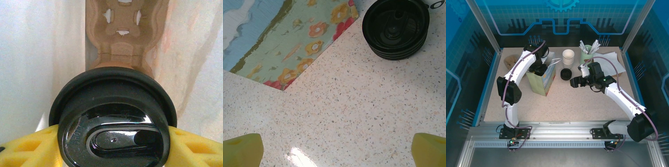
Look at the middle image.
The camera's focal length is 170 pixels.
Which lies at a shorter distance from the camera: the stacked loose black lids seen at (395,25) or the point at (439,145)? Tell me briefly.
Should be the point at (439,145).
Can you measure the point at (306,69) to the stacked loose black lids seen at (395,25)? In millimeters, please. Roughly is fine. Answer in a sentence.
The distance is about 181 millimetres.
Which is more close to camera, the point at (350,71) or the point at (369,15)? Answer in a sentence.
The point at (369,15) is in front.
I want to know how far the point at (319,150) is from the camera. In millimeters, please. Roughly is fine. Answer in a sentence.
That's 291 millimetres.
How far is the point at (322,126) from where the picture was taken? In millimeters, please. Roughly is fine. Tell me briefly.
Close to 300 millimetres.
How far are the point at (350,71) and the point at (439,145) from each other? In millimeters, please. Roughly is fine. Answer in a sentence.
My estimate is 237 millimetres.
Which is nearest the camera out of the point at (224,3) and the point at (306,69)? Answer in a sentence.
It looks like the point at (224,3) is nearer.
